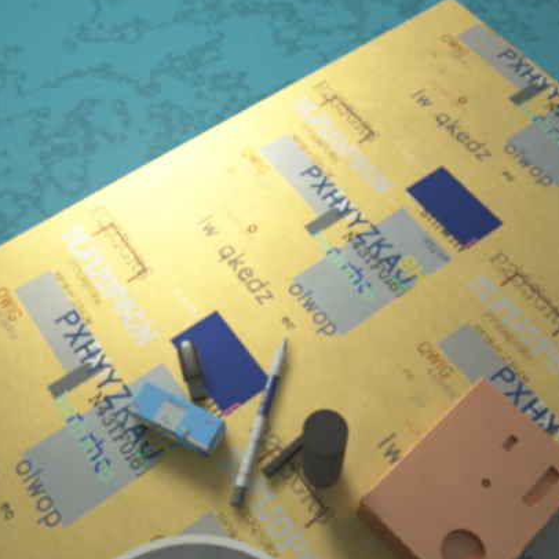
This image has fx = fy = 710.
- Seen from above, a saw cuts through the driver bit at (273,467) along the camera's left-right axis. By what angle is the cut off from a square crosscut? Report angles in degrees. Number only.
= 51
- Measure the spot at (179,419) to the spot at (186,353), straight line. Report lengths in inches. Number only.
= 2.3
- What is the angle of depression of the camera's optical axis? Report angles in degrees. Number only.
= 60
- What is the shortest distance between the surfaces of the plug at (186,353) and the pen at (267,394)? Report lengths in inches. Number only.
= 1.6
